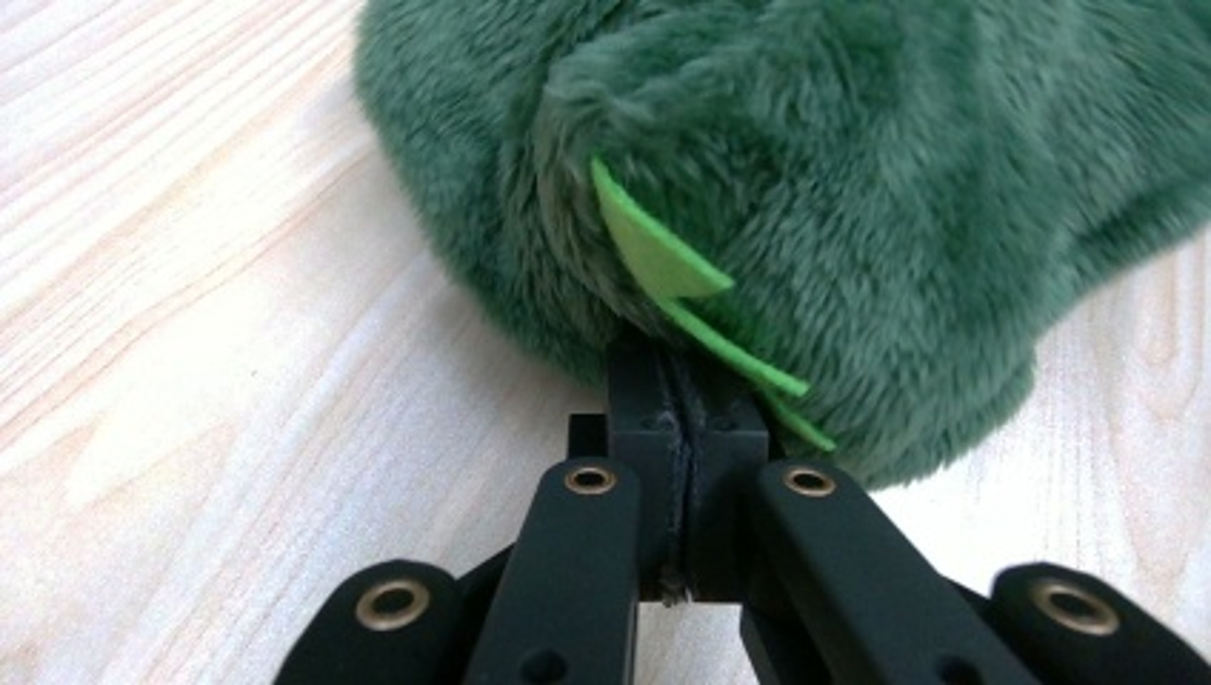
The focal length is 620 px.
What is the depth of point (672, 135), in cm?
7.5
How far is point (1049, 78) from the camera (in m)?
0.088
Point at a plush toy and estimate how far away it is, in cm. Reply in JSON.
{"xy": [829, 186], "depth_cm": 8.3}
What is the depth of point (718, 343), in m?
0.077
